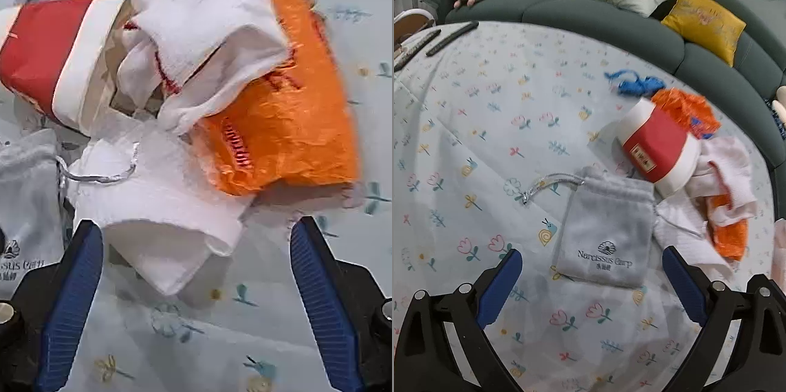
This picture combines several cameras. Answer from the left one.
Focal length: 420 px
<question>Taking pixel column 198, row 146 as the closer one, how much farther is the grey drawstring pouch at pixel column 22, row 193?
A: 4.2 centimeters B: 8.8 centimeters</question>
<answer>A</answer>
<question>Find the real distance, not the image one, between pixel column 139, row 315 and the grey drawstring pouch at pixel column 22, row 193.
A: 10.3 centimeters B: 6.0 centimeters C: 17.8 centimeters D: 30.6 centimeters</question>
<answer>A</answer>
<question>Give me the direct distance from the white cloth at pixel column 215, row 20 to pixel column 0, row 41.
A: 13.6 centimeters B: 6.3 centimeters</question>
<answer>A</answer>
